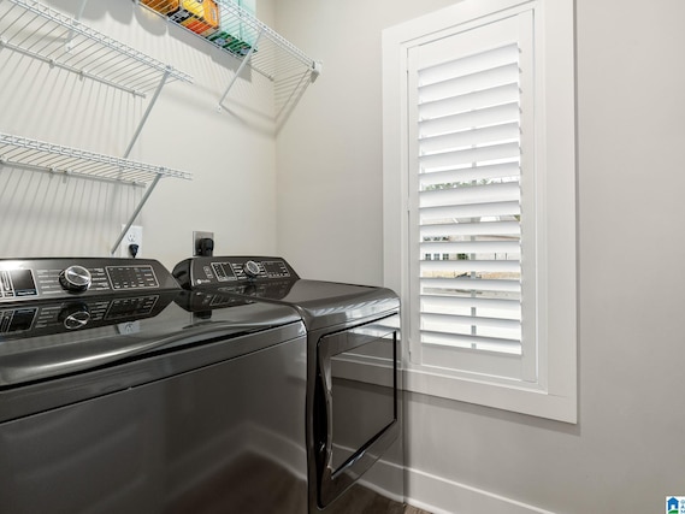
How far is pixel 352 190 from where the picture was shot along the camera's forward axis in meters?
1.90

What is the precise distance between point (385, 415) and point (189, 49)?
1.76 metres

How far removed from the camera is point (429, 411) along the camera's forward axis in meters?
1.69

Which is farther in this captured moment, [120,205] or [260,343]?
[120,205]

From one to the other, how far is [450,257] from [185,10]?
149cm

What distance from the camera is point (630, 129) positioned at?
133cm

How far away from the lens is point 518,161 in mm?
1488

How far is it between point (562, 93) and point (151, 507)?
1714 mm

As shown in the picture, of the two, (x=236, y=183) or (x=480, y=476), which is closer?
(x=480, y=476)

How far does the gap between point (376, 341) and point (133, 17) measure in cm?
154

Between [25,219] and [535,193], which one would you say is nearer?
[25,219]

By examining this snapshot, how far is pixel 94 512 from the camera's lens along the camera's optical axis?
0.56 metres

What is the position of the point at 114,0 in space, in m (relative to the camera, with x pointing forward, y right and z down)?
(1.36, -0.84, -0.94)

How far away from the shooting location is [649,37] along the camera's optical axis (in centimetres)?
130

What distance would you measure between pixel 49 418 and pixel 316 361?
25.5 inches

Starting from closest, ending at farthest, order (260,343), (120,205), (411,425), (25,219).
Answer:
1. (260,343)
2. (25,219)
3. (120,205)
4. (411,425)

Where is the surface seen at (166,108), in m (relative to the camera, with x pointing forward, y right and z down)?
(1.54, -0.73, -0.61)

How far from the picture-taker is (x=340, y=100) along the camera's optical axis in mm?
1943

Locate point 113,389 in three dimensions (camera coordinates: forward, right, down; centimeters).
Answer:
(59, -37, 21)

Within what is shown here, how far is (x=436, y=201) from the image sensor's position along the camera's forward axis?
165cm

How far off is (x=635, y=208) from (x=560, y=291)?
0.36m

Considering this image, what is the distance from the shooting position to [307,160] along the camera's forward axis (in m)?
2.04

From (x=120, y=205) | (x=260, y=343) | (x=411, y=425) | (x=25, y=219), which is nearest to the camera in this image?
(x=260, y=343)
